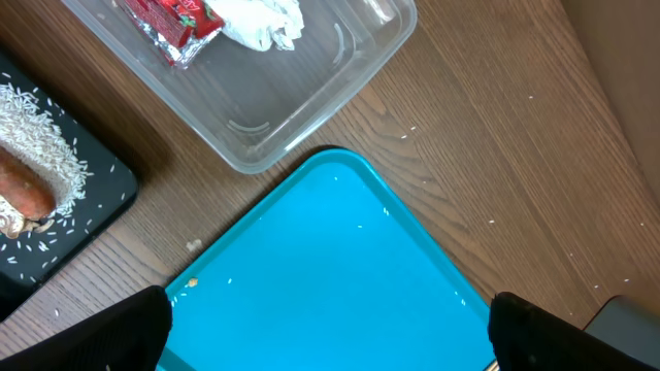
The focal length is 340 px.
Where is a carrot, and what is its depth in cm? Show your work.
Position in the image: (26, 192)
Endpoints: (7, 200), (32, 172)
Size in the image = √((32 − 7)² + (200 − 172)²) = 38 px
Physical size ≈ 2.9 cm
Depth = focal length × physical size / size in the image = 340 × 2.9 / 38 = 25.9 cm
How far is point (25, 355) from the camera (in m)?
0.058
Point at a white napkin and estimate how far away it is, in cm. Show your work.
Position in the image: (264, 22)
Endpoints: (226, 25), (303, 25)
Size in the image = 303 − 226 = 77 px
Physical size ≈ 6.5 cm
Depth = focal length × physical size / size in the image = 340 × 6.5 / 77 = 28.7 cm
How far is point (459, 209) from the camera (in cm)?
40.7
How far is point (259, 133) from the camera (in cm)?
33.3
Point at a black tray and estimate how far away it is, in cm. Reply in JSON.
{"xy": [110, 186], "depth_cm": 29.8}
